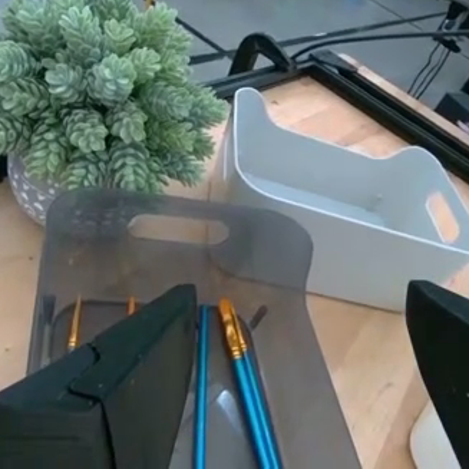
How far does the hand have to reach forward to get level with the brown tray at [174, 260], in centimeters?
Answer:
approx. 15.4 centimeters
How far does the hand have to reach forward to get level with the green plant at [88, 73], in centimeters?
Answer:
approx. 14.0 centimeters
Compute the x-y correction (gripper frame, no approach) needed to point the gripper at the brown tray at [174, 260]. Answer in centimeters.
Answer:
left: 5.9 centimeters and down: 6.4 centimeters
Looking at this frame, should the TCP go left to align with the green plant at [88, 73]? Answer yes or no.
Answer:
yes
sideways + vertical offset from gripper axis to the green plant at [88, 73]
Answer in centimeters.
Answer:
left: 9.3 centimeters and up: 4.3 centimeters
